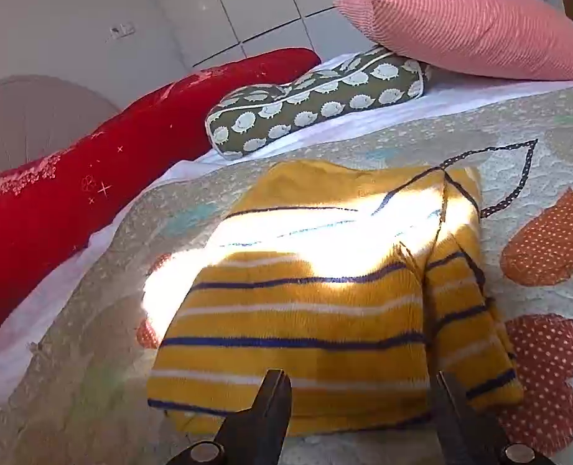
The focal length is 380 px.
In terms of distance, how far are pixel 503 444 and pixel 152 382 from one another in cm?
20.6

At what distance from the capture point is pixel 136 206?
672 mm

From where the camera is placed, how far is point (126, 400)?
28.7cm

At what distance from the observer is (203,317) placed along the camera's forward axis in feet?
0.739

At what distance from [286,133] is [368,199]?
1.397 ft

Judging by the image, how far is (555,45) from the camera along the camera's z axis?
41.7 centimetres

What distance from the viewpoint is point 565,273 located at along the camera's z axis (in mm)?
195

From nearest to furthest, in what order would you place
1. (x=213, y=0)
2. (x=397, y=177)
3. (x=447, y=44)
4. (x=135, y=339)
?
(x=397, y=177) < (x=135, y=339) < (x=447, y=44) < (x=213, y=0)

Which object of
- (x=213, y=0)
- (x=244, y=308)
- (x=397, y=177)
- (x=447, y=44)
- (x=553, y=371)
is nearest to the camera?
(x=553, y=371)

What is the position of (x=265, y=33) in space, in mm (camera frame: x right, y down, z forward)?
(-169, -1187, 2068)

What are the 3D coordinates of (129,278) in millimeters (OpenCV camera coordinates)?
(-212, 56, 481)

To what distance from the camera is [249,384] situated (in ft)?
0.629

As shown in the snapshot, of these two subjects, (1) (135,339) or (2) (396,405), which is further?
(1) (135,339)

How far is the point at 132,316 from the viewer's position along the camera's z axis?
40.4 cm

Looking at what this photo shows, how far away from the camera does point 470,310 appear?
178 millimetres

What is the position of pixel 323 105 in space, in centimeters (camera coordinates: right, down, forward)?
(5.8, -22.0, 63.8)

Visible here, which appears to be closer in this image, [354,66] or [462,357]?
[462,357]

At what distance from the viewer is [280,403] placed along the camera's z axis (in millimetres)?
100

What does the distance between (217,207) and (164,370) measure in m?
0.346

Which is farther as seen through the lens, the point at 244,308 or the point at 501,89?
the point at 501,89

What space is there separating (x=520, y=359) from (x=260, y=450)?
0.522 ft

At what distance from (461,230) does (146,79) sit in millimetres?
2249

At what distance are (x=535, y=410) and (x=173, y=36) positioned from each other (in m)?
2.680
